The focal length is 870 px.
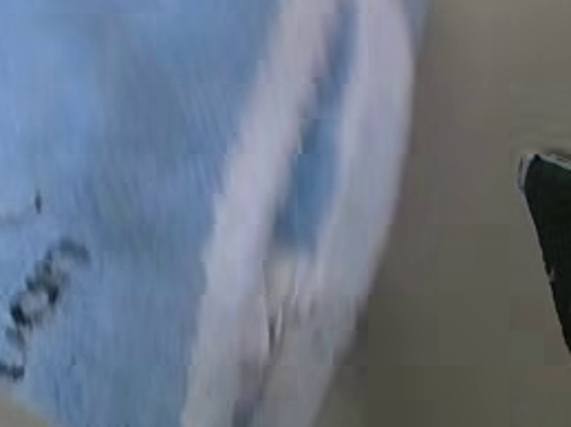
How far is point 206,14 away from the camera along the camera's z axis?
12.4 centimetres

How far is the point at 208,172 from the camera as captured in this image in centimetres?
12.1

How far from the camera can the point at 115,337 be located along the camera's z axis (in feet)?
0.41

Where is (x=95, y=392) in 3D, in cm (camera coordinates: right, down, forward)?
(-2.7, 2.5, 12.3)

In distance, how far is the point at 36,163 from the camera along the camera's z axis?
13.3cm

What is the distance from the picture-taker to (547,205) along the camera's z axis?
104 mm

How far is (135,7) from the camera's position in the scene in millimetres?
129

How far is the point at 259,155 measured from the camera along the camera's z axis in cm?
11.9

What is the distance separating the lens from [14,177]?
13.5 cm

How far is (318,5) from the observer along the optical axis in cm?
12.1
